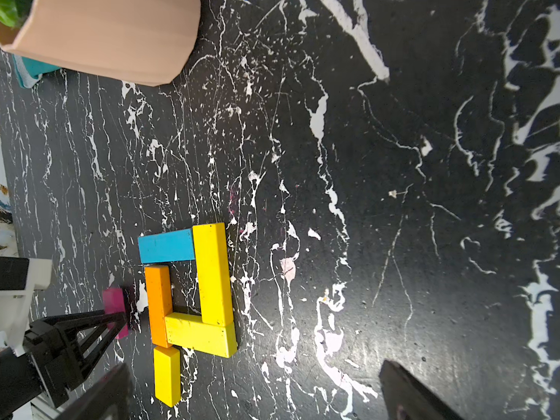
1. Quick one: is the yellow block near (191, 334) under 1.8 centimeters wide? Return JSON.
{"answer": false}
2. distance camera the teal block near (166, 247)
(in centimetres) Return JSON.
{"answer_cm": 27.2}
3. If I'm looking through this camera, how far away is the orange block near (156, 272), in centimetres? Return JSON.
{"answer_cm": 28.6}
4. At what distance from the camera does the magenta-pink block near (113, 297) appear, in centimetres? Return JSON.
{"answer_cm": 33.6}
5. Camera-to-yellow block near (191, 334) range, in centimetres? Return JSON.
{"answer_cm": 26.3}
